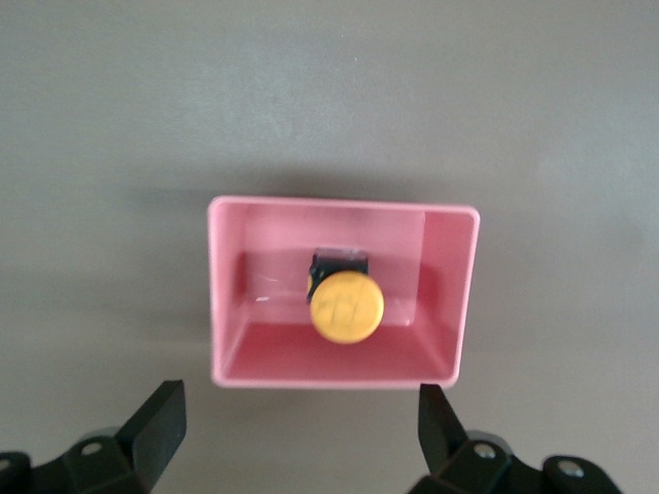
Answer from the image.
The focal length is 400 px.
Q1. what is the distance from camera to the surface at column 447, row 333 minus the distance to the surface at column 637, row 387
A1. about -8.0 cm

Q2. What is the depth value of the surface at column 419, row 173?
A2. about 28.3 cm

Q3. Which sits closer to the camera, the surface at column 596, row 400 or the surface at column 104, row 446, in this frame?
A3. the surface at column 104, row 446

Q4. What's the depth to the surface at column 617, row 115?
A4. about 28.5 cm

